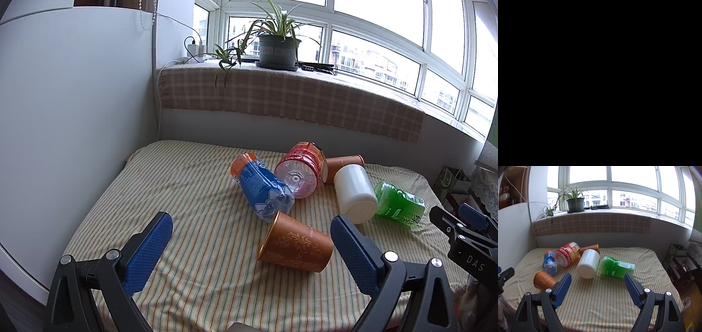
what is distance of pixel (631, 198) to the camera
Round it. Reply in plain English.
Answer:
Along the camera's viewing axis, pixel (631, 198) is 1.05 m out.
Let me know the depth of pixel (549, 235). Round it. Reply in plain English.
Answer:
Pixel (549, 235) sits 0.55 m from the camera.
I need to know: is the orange-brown patterned cup located at (544, 281) nearer the camera than pixel (584, 248) is? Write 1 for yes and 0 for no.
Answer:
1
Which of pixel (595, 233) and pixel (585, 204) is the camera farther from? Reply in plain English.
Answer:
Of the two, pixel (595, 233) and pixel (585, 204), the farther is pixel (585, 204).
distance from camera to pixel (560, 255)? Round it. Reply in plain English.
Answer:
Seen from the camera, pixel (560, 255) lies at a depth of 0.30 m.
